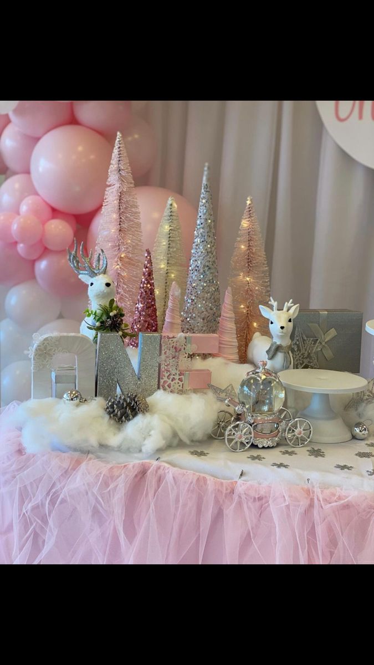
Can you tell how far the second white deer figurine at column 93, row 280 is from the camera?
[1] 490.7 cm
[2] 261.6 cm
2
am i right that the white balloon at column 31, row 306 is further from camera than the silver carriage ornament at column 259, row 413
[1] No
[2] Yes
2
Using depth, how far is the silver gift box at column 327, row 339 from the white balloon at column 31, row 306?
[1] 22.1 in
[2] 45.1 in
2
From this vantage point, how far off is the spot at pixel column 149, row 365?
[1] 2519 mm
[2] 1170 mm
1
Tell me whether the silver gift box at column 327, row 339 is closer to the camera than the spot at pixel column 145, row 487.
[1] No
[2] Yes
1
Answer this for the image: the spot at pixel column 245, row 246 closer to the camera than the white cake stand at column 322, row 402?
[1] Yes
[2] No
2
